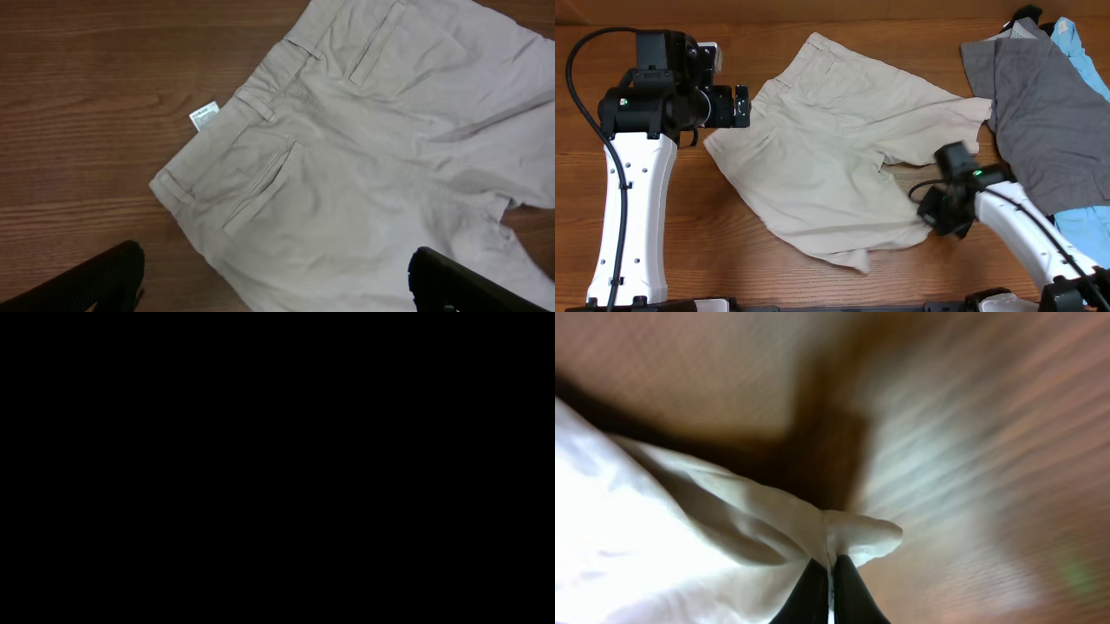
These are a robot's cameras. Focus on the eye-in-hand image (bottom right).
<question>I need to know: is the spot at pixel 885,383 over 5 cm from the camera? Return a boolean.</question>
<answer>True</answer>
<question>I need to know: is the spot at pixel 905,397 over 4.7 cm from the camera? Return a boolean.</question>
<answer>True</answer>
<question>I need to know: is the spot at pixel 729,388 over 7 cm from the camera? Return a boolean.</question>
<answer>True</answer>
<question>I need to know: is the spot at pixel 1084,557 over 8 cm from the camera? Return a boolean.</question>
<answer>True</answer>
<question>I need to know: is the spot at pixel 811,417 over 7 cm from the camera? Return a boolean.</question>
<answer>True</answer>
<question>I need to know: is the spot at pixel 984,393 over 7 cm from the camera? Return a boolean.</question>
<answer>True</answer>
